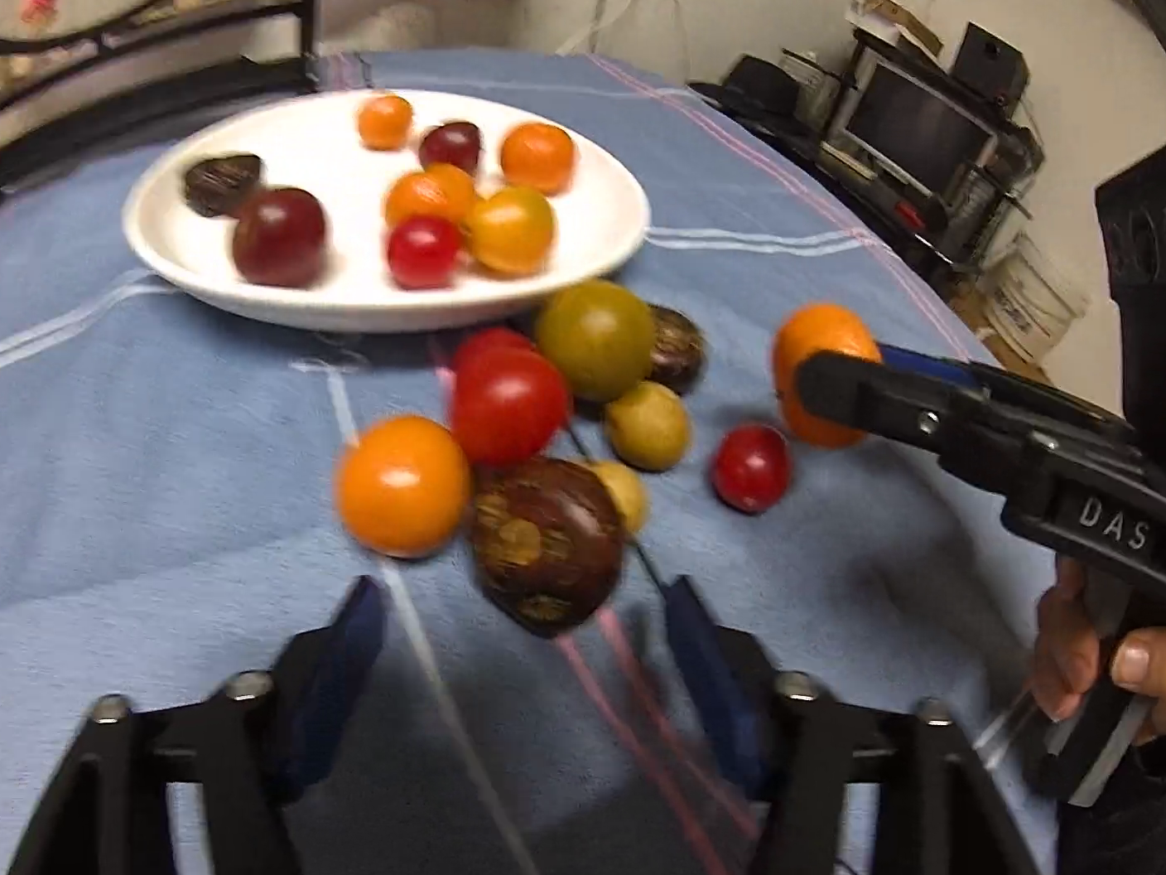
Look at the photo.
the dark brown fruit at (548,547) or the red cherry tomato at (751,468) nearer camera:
dark brown fruit
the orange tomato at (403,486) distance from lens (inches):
4.6
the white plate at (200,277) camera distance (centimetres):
13.3
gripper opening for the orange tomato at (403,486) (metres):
0.033
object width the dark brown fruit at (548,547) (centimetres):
3.9
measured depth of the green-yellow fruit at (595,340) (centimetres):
14.8
